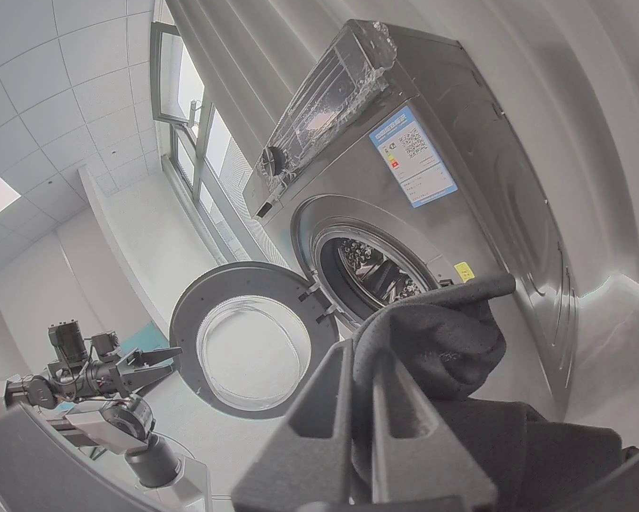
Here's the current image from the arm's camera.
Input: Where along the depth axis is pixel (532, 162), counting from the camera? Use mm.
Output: 414 millimeters.
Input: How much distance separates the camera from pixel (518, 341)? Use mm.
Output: Close to 287 millimeters.
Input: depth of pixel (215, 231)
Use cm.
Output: Approximately 388.1 centimeters.
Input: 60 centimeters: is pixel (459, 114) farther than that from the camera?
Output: no
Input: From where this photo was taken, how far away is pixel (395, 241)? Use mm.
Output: Maybe 370 millimeters.
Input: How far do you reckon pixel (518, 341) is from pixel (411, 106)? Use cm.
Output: ~36.0 centimeters
